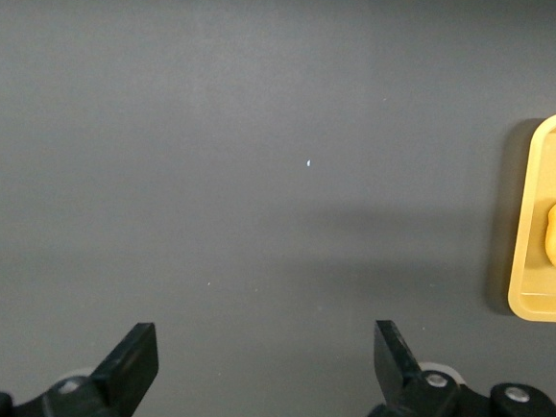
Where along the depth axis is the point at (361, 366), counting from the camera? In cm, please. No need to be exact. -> I'd estimate 54 centimetres.
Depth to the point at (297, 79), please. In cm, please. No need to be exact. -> Looks like 46 centimetres.
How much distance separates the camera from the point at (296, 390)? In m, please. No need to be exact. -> Estimated at 0.56 metres.
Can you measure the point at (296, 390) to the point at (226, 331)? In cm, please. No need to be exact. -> The distance is about 14 centimetres.
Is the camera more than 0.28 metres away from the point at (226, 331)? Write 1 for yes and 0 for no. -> 1
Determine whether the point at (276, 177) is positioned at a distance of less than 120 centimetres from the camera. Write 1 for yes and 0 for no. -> 1
